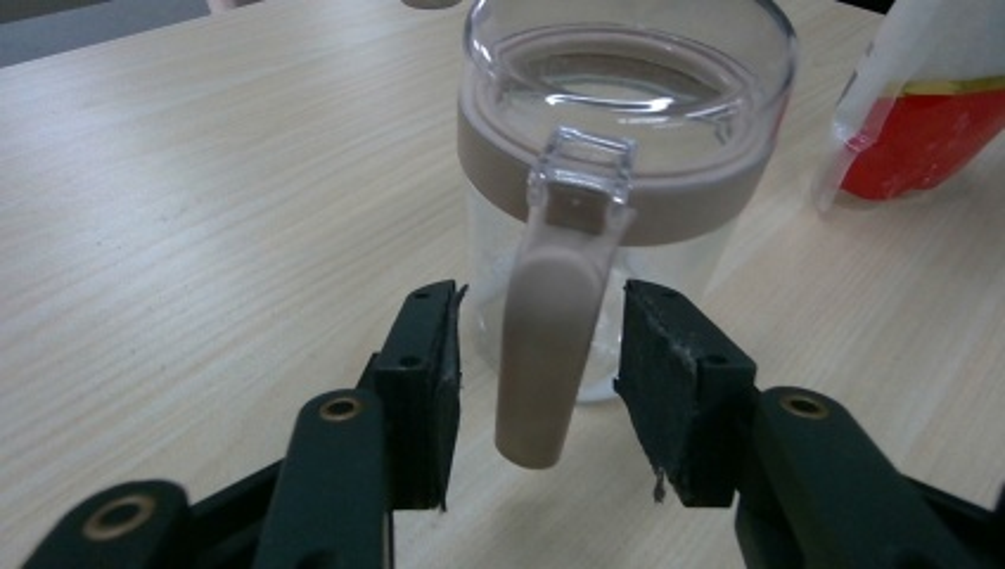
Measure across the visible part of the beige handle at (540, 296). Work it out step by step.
Physical size: about 1.4 cm
Edges: (509, 290), (597, 308)
Apparent size = sqrt((597 - 509)^2 + (308 - 290)^2) = 90 px
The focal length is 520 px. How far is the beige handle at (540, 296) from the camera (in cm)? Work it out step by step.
Depth = focal length * physical size / apparent size = 520 * 1.4 / 90 = 8.1 cm
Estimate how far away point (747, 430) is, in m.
0.073
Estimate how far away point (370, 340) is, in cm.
18.8
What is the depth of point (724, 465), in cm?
7.7
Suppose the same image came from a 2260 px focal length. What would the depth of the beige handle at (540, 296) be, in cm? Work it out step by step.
Depth = focal length * physical size / apparent size = 2260 * 1.4 / 90 = 35.2 cm
